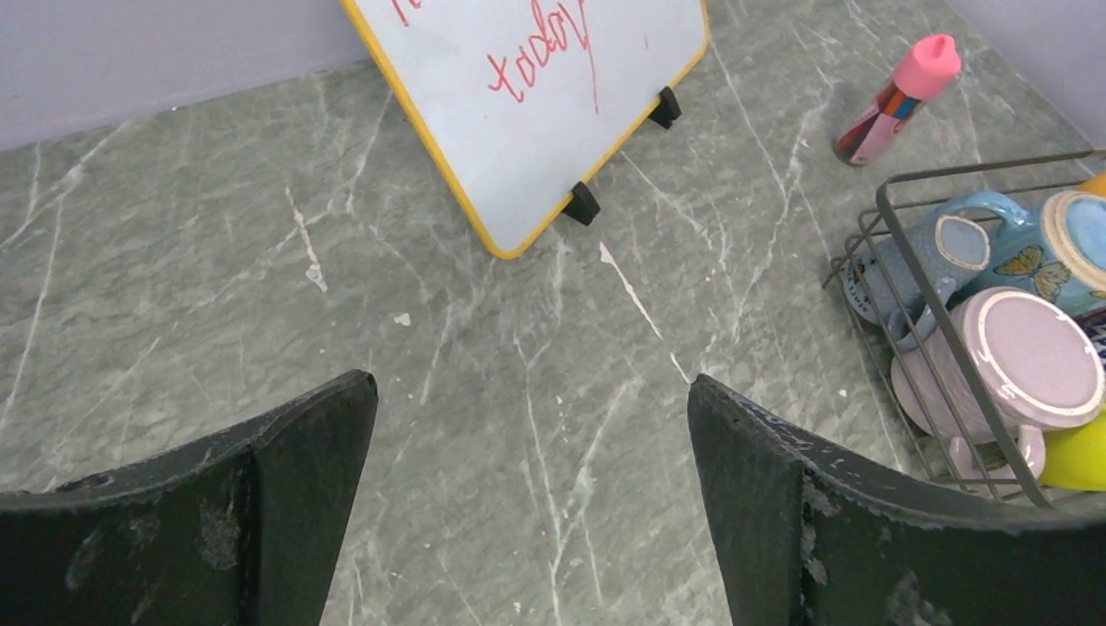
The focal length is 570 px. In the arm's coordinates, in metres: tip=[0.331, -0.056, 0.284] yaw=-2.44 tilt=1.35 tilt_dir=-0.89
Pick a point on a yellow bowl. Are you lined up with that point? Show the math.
Yellow bowl: at (1076, 444)
Where the gripper would land, going straight down: (496, 515)
Error right in the image ≈ 0.386 m
Error up in the image ≈ 0.046 m
Image right, in the arm's axes = (cos(yaw), sin(yaw)) = (cos(-2.44), sin(-2.44)) = (-0.764, -0.645)
Image up, in the arm's axes = (-sin(yaw), cos(yaw)) = (0.645, -0.764)
Move = error right · image right + error up · image up = 0.386 · (-0.764, -0.645) + 0.046 · (0.645, -0.764) = (-0.265, -0.284) m
New position = tip + move = (0.331, -0.056) + (-0.265, -0.284) = (0.066, -0.340) m
Distance to move = √((-0.265)² + (-0.284)²) = 0.388 m
Lined up (within 0.02 m)? 0.388 ≥ 0.02, so no
